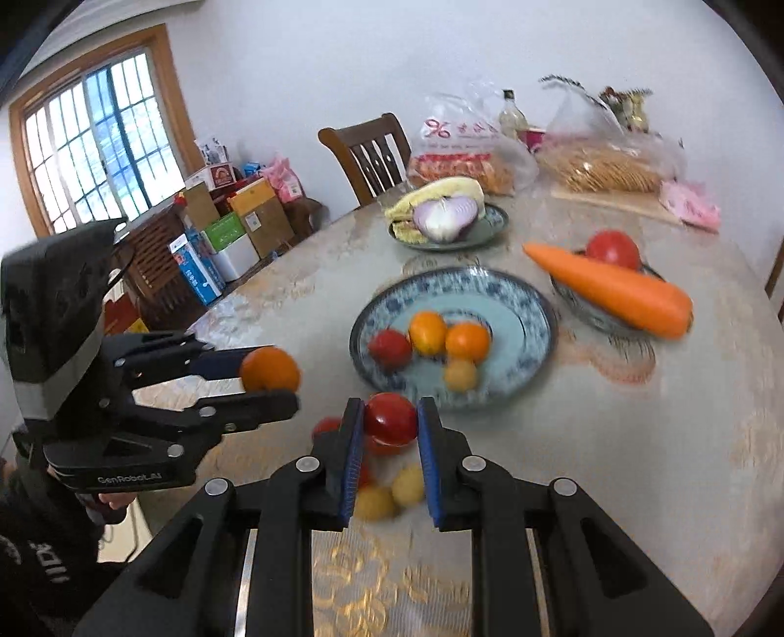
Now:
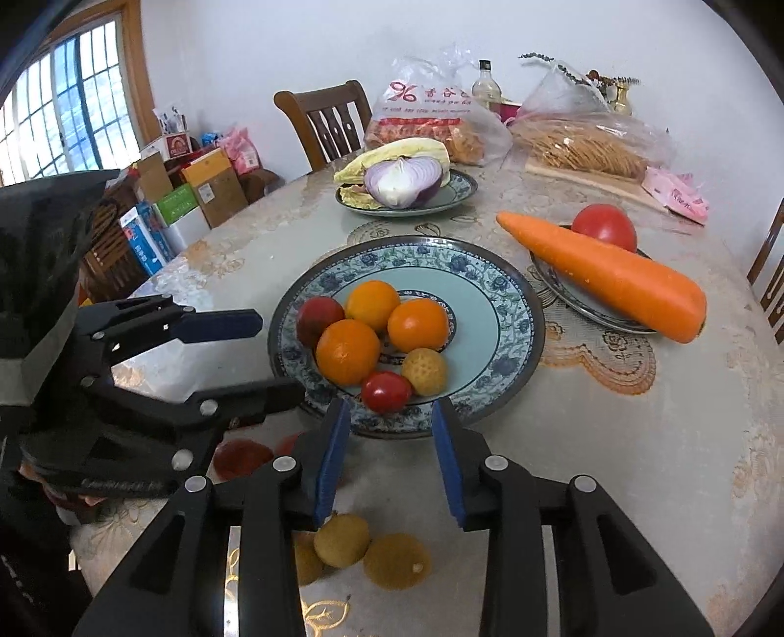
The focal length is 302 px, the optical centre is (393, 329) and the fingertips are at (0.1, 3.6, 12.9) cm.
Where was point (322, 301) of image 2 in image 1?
[389, 321]
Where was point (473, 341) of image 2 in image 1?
[505, 347]
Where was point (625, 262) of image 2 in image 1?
[622, 278]
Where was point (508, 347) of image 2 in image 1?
[531, 351]
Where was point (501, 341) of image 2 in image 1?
[526, 347]
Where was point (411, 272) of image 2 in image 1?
[457, 296]
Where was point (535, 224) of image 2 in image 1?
[553, 252]
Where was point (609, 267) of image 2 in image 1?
[609, 283]
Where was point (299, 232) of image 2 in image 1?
[359, 263]
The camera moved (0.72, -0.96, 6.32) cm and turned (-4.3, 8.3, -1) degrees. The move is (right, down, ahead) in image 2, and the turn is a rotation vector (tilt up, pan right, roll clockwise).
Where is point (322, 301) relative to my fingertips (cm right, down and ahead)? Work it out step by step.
Same point in image 1: (389, 321)
Lens distortion: too large to triangulate
Estimated depth ≈ 17.8 cm
Right of the camera = (x − centre x) × depth ÷ focal length = (322 − 393) × 17.8 ÷ 302 = -4.2 cm
Down from the camera = (y − centre y) × depth ÷ focal length = (301 − 329) × 17.8 ÷ 302 = -1.7 cm
Offset = (right, down, depth) − fingertips = (-4.2, -1.7, 17.8) − (0.1, 3.6, 12.9) = (-4.3, -5.3, 4.9) cm
If I closed now, would that point be between the fingertips? no
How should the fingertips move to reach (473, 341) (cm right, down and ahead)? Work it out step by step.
Same point in image 1: (505, 347)
Lens distortion: too large to triangulate
Estimated depth ≈ 18.1 cm
Right of the camera = (x − centre x) × depth ÷ focal length = (473 − 393) × 18.1 ÷ 302 = 4.8 cm
Down from the camera = (y − centre y) × depth ÷ focal length = (341 − 329) × 18.1 ÷ 302 = 0.7 cm
Offset = (right, down, depth) − fingertips = (4.8, 0.7, 18.1) − (0.1, 3.6, 12.9) = (4.7, -2.9, 5.2) cm
If I closed now, would that point be between the fingertips? no
